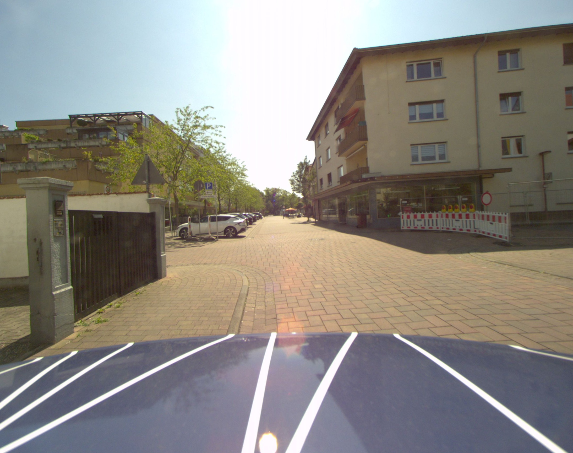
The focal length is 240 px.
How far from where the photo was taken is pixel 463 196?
17140mm

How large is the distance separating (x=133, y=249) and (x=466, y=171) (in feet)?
63.3

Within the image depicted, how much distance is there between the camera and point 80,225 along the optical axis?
3.24m

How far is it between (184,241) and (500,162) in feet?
69.4

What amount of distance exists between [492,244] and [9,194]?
1290 cm

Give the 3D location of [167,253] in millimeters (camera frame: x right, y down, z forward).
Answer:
(-5333, 1185, 10488)

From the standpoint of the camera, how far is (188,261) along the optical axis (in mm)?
8511

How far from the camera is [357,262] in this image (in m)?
7.13

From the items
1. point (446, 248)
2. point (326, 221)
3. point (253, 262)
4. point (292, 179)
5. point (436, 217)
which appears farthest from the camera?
point (292, 179)

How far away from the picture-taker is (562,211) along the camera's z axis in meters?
16.2

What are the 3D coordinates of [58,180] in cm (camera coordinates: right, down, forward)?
(-1612, -323, 1587)

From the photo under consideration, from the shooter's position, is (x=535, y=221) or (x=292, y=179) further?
(x=292, y=179)

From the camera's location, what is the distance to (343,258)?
7.73 meters

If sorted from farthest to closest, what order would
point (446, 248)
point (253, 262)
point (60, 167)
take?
point (60, 167) > point (446, 248) > point (253, 262)

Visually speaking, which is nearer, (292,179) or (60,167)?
(60,167)

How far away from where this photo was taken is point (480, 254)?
756 centimetres

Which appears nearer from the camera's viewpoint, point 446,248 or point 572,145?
point 446,248

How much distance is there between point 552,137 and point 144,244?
23569 mm

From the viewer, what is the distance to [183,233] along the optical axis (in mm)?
15120

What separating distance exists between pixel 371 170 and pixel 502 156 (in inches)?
327

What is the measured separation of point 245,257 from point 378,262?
450cm

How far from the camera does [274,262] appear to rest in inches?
302

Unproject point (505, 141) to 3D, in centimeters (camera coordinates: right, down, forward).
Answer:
(1678, -656, 1887)
